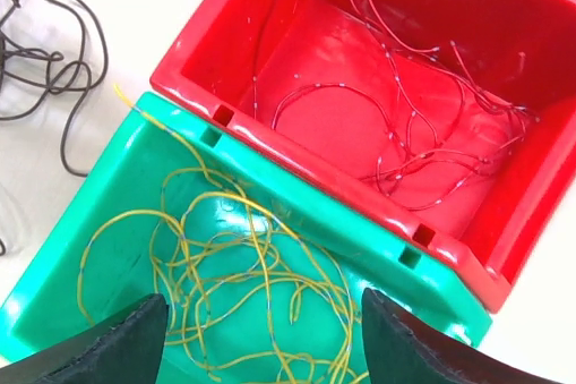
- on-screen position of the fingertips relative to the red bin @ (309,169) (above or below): Below.
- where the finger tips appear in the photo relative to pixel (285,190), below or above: Below.
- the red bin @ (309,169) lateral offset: Right by 0.018 m.
